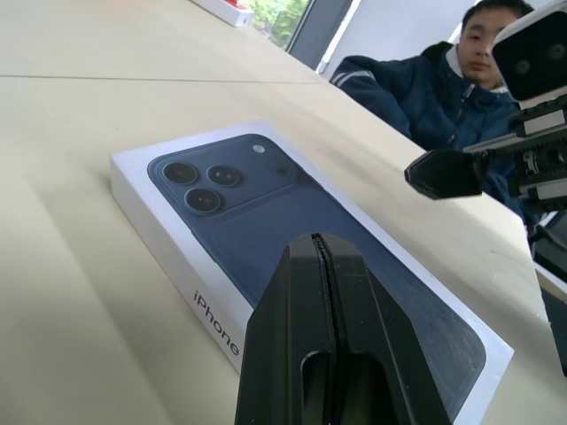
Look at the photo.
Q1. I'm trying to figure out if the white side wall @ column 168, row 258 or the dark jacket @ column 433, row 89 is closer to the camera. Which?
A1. The white side wall

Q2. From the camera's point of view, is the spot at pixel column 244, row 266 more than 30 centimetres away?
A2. No

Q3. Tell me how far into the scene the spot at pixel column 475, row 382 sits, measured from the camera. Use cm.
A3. 13.7 centimetres

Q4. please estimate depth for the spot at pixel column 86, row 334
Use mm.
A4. 120 millimetres

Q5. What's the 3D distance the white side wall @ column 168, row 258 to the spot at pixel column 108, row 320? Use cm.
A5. 3.2 centimetres

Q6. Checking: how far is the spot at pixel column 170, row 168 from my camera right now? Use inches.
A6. 6.5 inches

